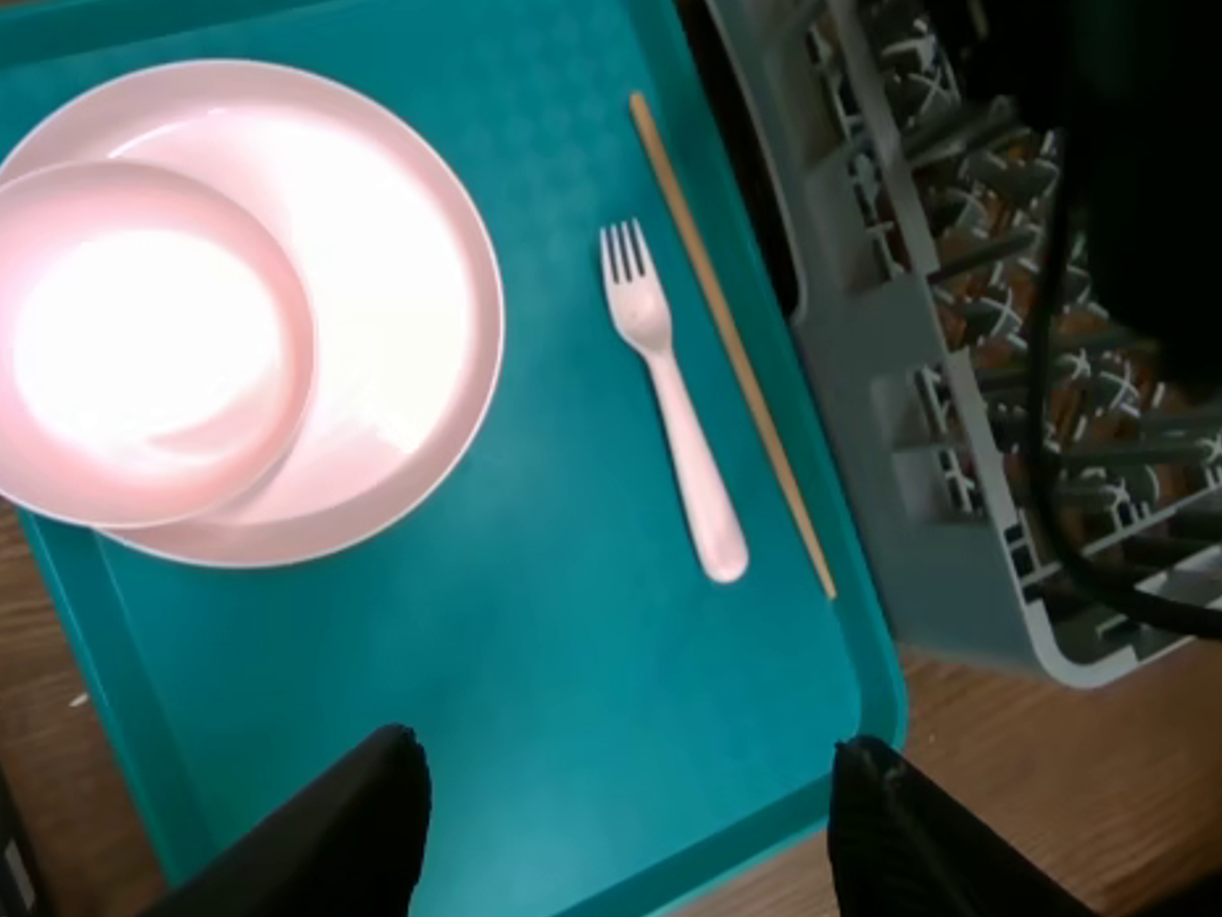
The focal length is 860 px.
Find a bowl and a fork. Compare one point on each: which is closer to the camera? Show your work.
Bowl: at (111, 317), depth ≈ 30.9 cm
Fork: at (638, 304), depth ≈ 36.5 cm
Depths: 30.9 < 36.5
Closer to the camera: bowl
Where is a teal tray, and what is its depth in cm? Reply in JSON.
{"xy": [633, 699], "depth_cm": 36.7}
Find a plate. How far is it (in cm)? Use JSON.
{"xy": [251, 125], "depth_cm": 32.3}
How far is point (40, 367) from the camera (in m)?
0.301
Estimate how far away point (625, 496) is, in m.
0.368
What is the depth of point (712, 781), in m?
0.376
